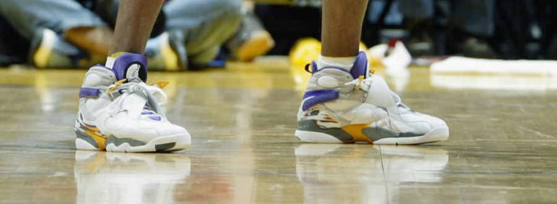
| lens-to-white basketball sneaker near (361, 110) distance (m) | 2.6 |
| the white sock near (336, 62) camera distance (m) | 2.6 |
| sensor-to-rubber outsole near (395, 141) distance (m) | 2.6 |
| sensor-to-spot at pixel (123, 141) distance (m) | 2.4 |
